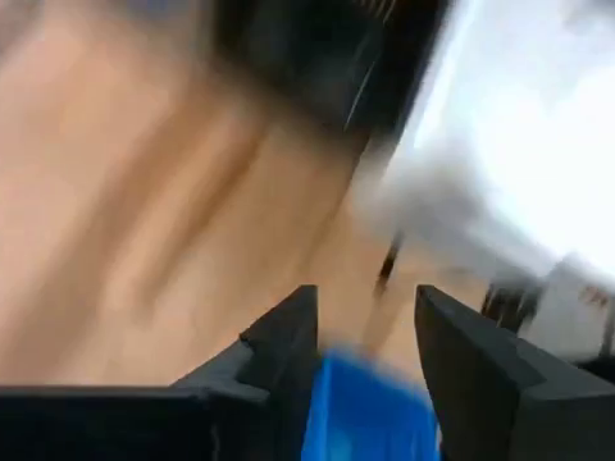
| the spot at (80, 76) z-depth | 36.0 cm |
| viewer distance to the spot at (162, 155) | 37.3 cm |
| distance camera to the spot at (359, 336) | 41.3 cm |
